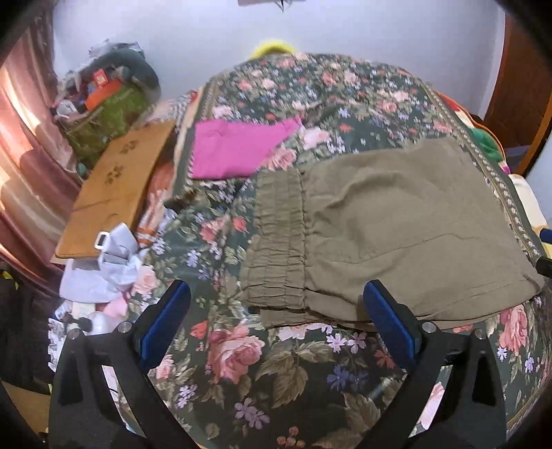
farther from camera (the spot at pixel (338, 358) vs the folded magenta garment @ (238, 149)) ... the folded magenta garment @ (238, 149)
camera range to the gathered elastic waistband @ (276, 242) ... 0.180 metres
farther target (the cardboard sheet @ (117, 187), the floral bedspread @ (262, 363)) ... the cardboard sheet
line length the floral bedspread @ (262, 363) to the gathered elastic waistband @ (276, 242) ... 0.100 metres
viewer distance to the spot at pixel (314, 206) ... 0.195 metres
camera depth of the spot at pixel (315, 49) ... 1.063 metres
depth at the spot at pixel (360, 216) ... 0.186 metres
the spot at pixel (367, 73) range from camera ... 0.495 metres
